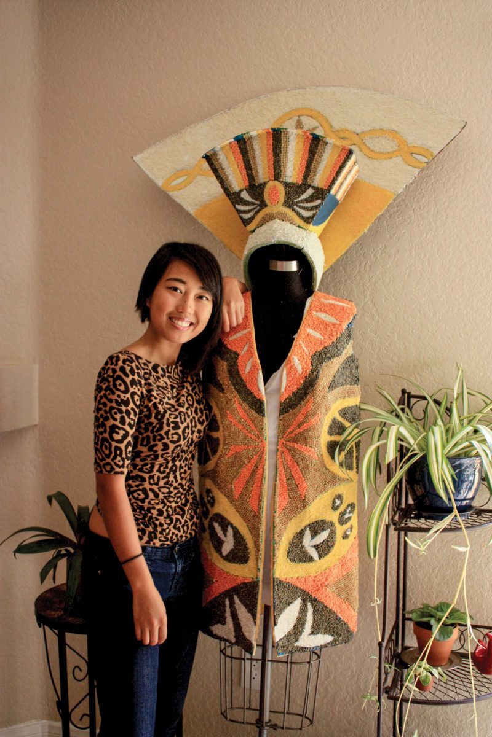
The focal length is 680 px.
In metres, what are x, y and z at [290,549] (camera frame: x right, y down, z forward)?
(0.09, 0.37, 1.37)

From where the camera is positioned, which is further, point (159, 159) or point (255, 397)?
point (159, 159)

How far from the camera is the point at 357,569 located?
1.44 m

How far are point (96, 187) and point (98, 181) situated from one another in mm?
19

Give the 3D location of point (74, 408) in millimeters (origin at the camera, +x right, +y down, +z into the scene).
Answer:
(-505, 117, 1992)

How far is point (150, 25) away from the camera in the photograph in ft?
6.24

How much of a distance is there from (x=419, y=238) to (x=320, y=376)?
0.59 meters

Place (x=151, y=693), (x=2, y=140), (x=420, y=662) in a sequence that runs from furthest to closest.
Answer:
(x=2, y=140) → (x=420, y=662) → (x=151, y=693)

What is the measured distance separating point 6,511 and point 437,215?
146 centimetres

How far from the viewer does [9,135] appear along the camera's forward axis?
191cm

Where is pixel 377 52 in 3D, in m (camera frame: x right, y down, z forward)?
(0.34, -0.82, 1.74)

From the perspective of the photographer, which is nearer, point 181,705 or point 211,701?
point 181,705

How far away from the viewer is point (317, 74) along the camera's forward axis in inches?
70.3

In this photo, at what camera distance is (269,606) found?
4.81ft

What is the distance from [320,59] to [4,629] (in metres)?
1.84

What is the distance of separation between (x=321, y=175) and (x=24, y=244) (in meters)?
0.95

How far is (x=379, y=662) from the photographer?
4.73 feet

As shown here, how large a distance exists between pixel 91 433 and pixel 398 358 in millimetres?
903

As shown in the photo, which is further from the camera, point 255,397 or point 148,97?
point 148,97

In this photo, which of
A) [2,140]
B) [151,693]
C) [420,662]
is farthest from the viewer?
[2,140]

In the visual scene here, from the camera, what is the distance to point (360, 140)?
5.55ft

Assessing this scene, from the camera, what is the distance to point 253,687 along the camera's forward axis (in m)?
1.90

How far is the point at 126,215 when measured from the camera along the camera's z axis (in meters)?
1.93
